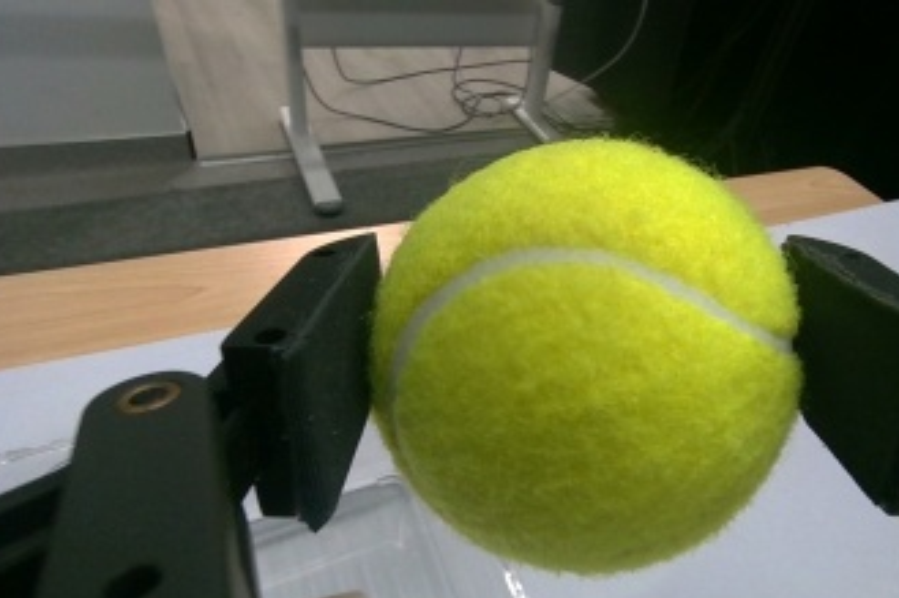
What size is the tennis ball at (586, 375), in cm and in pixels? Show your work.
Physical span ~ 6.8 cm
Edges: (586, 140), (586, 572)
Span in the image = 572 - 140 = 432 px
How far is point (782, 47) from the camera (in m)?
1.41
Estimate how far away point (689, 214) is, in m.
0.09
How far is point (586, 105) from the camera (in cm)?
228.2
